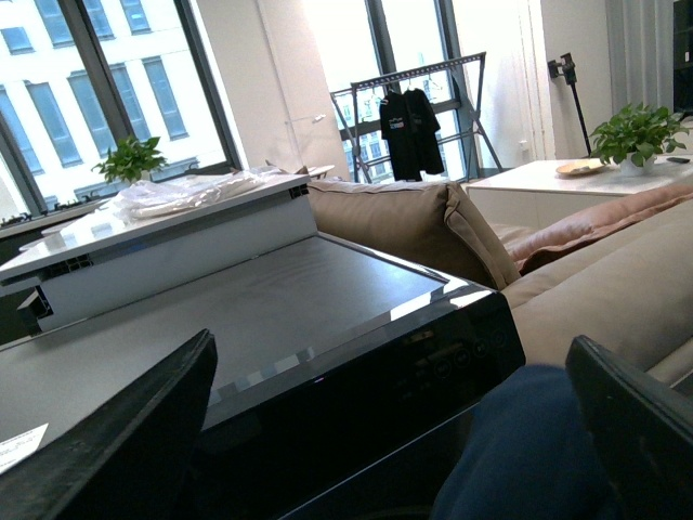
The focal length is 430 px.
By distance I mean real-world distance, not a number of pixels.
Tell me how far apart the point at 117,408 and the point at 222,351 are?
373 mm

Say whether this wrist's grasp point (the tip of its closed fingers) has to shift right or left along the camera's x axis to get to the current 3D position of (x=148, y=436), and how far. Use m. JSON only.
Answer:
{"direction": "left", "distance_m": 0.043}

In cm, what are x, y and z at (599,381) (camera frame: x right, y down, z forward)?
(5.1, 2.3, 8.6)

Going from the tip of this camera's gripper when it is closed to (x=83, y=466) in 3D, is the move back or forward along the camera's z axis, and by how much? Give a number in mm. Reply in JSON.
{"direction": "back", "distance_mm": 42}

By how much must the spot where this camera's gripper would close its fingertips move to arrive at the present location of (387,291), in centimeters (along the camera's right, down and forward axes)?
(3.3, 0.9, 36.1)

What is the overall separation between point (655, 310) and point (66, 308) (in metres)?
0.846

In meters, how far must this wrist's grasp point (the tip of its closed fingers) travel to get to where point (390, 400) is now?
0.274

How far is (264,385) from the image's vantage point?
34.3 centimetres

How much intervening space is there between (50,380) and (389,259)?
1.379 ft

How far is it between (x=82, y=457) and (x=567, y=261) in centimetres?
81.6

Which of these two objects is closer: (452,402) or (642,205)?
(452,402)

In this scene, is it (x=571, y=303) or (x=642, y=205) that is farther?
(x=642, y=205)

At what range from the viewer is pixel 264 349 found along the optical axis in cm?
40.8

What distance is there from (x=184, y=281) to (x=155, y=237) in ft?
0.279

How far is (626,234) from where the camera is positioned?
2.615 feet

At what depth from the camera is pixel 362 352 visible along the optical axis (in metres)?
0.352

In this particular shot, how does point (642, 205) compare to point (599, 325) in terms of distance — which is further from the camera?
point (642, 205)

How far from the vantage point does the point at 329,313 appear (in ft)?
1.481

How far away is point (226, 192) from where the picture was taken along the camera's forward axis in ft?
2.508

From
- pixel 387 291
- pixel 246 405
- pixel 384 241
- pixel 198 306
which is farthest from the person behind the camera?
pixel 384 241

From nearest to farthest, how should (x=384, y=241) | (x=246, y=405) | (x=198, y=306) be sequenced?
(x=246, y=405)
(x=198, y=306)
(x=384, y=241)

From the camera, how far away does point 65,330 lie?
2.131 feet

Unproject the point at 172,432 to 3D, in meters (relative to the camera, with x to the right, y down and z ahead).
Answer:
(-0.032, 0.031, 0.080)

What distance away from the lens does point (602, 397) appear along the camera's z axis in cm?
8.6

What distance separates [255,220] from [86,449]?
71.5cm

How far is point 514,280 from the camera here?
783mm

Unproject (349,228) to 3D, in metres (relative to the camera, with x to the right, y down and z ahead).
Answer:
(0.006, -0.084, 0.943)
